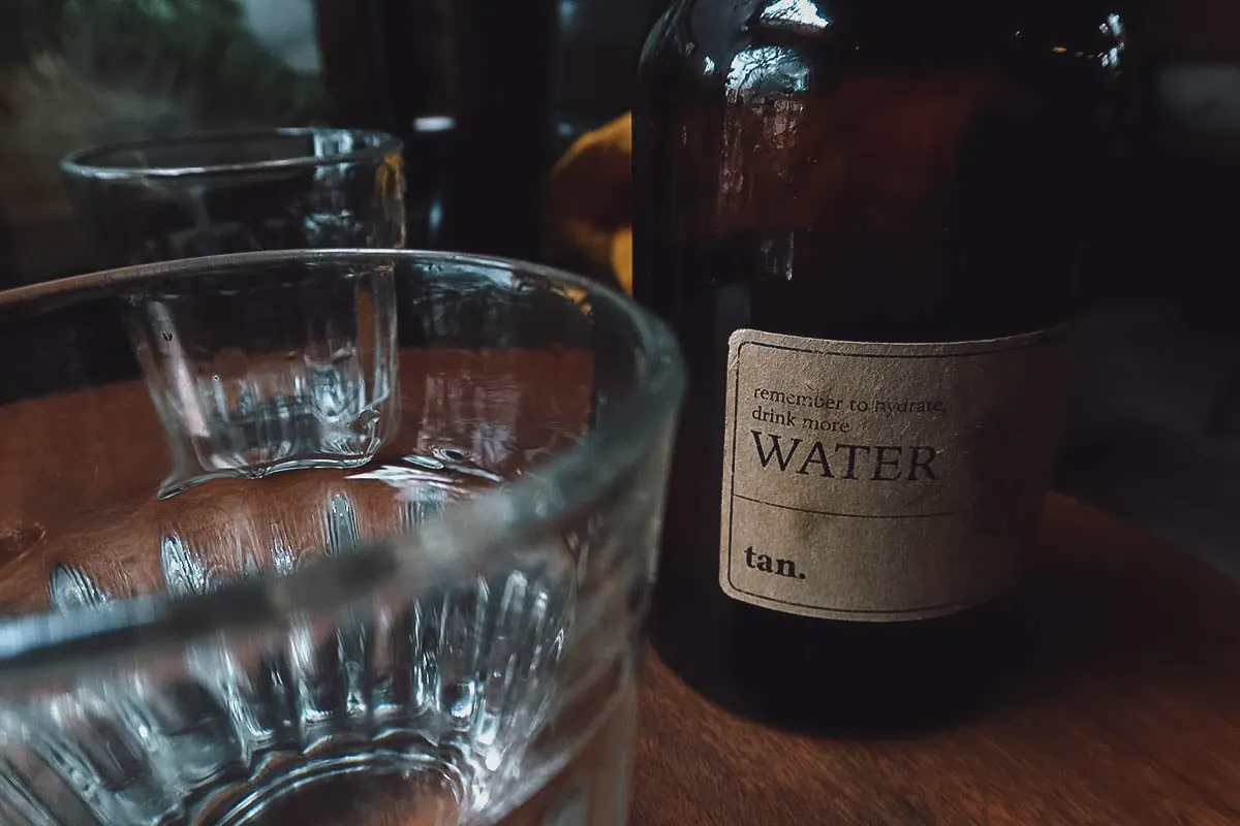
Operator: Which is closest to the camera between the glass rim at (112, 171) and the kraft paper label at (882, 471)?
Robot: kraft paper label
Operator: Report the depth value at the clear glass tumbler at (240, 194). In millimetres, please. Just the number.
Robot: 387
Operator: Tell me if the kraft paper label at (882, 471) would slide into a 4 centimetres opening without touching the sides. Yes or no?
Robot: No
